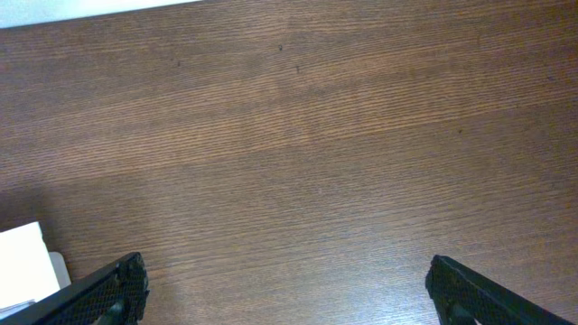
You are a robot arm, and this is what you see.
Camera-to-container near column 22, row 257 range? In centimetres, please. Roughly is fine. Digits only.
22
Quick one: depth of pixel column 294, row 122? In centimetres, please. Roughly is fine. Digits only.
27
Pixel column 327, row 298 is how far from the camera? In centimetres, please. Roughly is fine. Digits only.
26
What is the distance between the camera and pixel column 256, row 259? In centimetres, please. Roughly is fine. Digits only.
26
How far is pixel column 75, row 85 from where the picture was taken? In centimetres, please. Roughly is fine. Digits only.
27
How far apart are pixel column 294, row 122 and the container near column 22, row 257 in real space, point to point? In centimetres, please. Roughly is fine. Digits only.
24
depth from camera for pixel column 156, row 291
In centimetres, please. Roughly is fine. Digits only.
26
